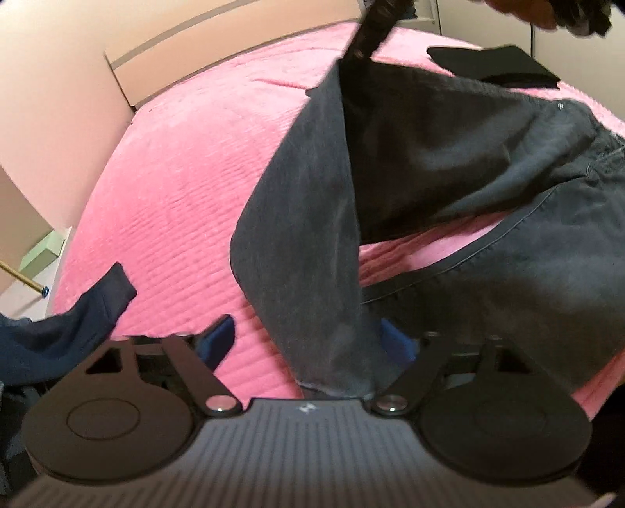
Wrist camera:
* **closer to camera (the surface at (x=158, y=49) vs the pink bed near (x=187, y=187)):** the pink bed near (x=187, y=187)
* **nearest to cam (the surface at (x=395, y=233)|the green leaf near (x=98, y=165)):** no green leaf visible
